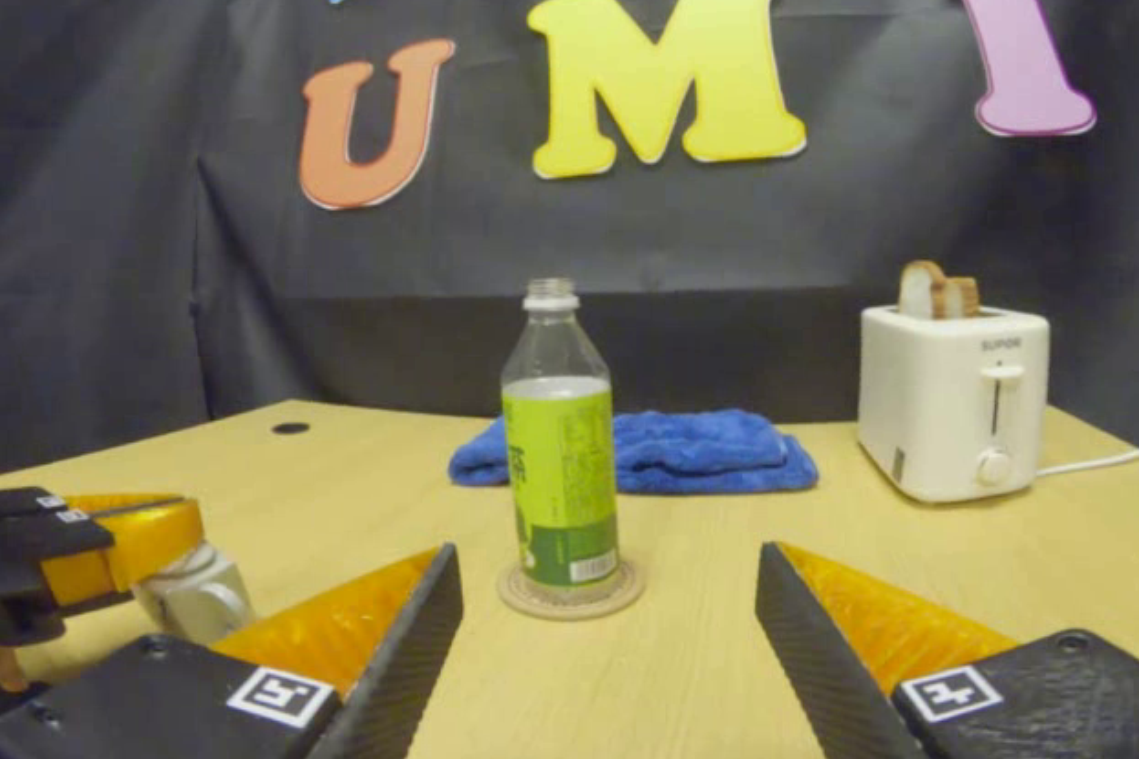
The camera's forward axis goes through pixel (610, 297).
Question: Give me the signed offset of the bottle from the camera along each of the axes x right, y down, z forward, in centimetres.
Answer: (-3.1, 4.9, 31.4)

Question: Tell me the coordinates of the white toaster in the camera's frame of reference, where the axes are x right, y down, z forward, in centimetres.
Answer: (25.3, 6.2, 38.3)

